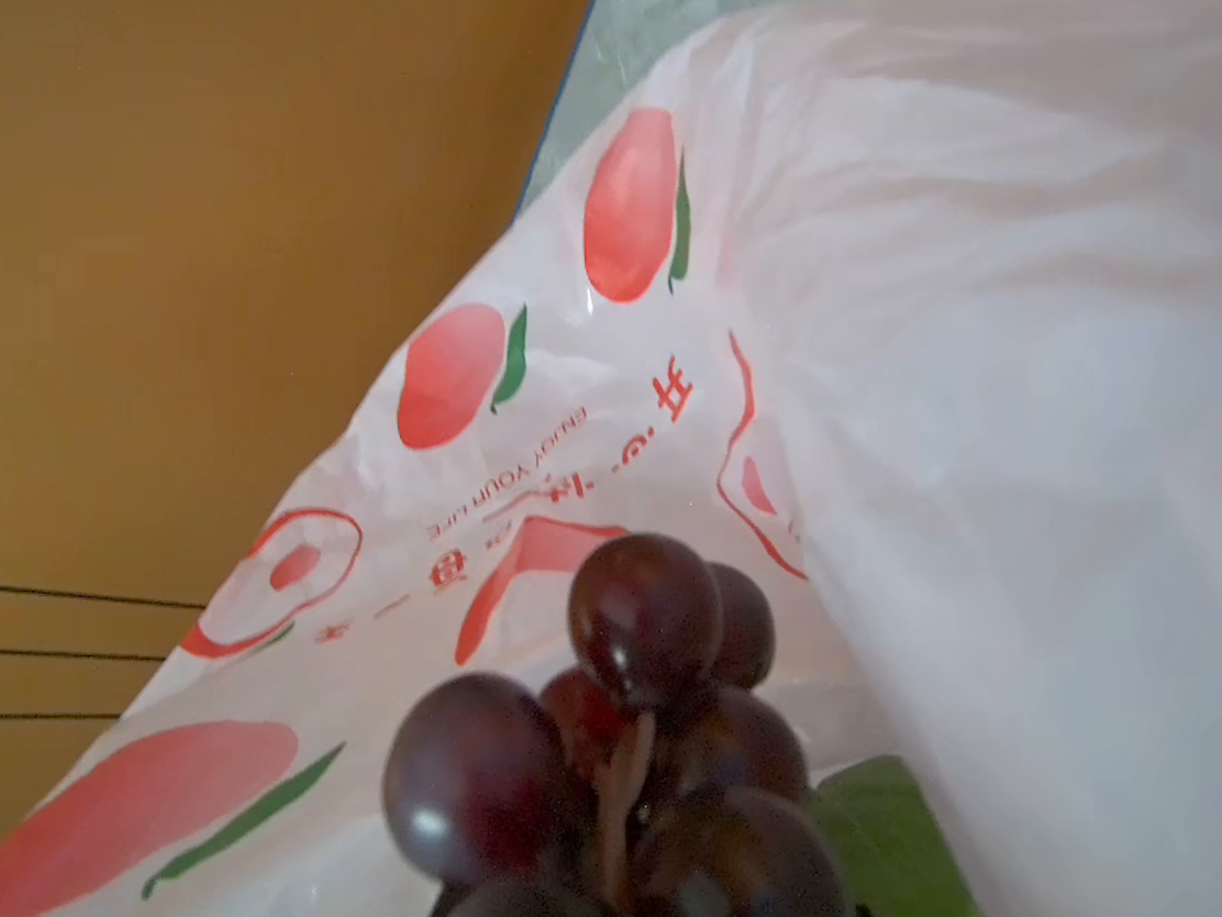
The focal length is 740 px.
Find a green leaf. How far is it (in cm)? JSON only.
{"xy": [515, 343], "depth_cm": 26.0}
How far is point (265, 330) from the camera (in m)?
0.459
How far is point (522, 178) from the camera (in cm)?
53.7
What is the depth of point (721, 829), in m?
0.063
